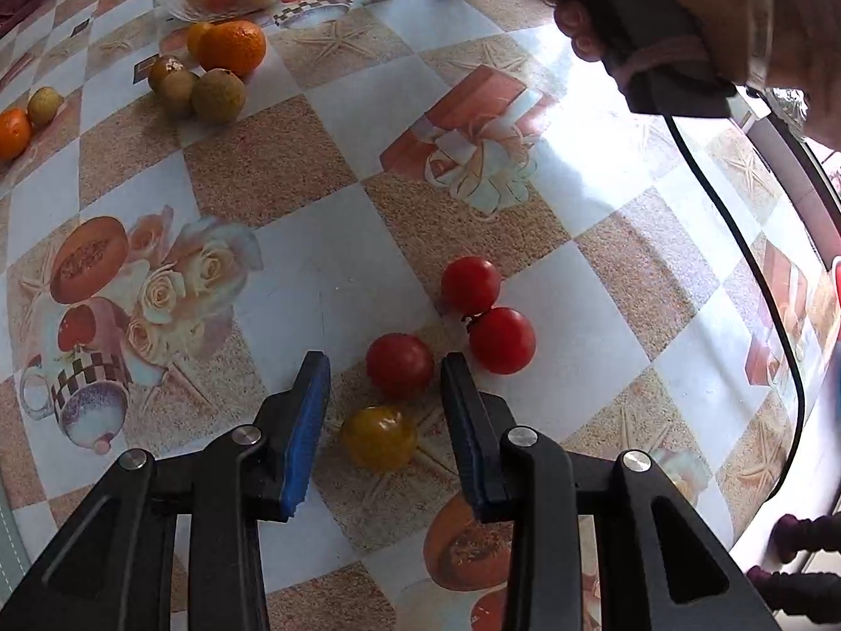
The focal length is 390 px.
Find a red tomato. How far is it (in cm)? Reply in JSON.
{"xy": [501, 338], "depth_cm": 11.4}
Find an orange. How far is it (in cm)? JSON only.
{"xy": [237, 44], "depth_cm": 15.6}
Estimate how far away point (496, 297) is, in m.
0.124
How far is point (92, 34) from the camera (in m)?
0.218
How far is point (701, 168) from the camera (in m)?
0.161
